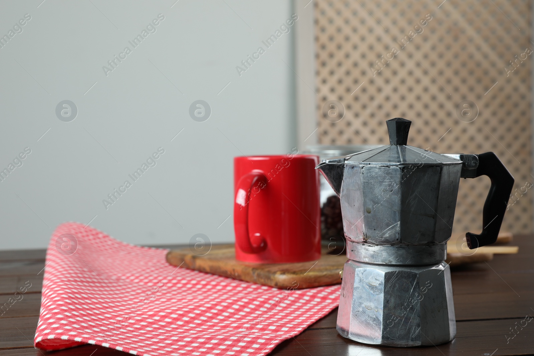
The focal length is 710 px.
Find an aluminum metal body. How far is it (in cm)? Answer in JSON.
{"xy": [396, 240], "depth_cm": 50.6}
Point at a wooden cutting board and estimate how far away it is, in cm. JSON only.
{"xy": [300, 270], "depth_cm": 64.3}
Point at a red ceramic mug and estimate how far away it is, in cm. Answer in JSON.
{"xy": [276, 208], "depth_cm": 67.5}
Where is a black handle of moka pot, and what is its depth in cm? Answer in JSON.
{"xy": [492, 198], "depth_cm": 53.2}
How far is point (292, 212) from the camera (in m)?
0.677
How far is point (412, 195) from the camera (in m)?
0.502
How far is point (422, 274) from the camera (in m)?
0.512
